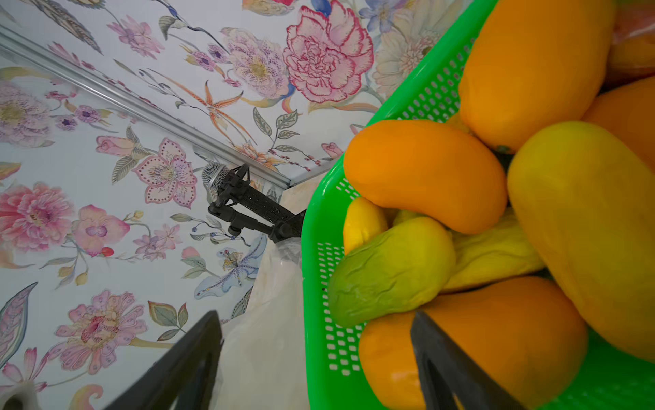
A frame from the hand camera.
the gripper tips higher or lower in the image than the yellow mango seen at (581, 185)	Lower.
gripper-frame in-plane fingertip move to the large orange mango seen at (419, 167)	Right 72 mm / up 31 mm.
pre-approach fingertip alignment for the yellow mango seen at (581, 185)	Right 123 mm / up 44 mm.
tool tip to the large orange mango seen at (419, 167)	126 mm.
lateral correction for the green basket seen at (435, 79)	Right 109 mm.
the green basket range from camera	219 mm.
